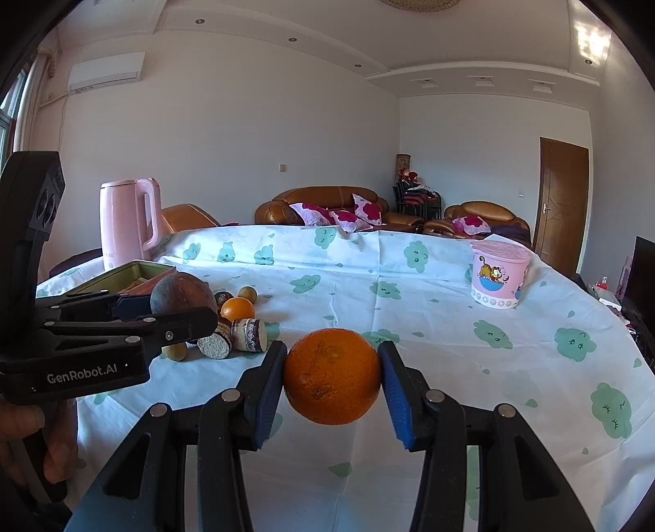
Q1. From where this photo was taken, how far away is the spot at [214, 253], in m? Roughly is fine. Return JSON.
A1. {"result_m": 0.50}

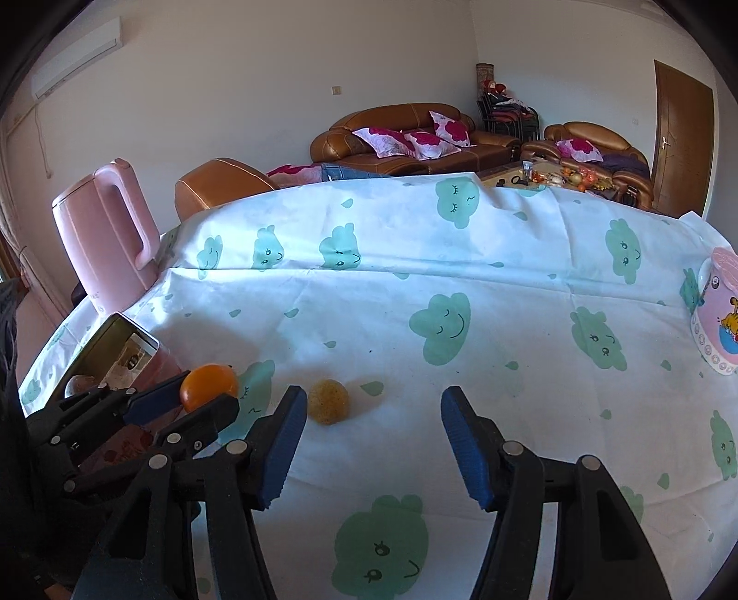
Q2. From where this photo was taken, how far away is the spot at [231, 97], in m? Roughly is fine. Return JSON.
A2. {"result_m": 1.47}

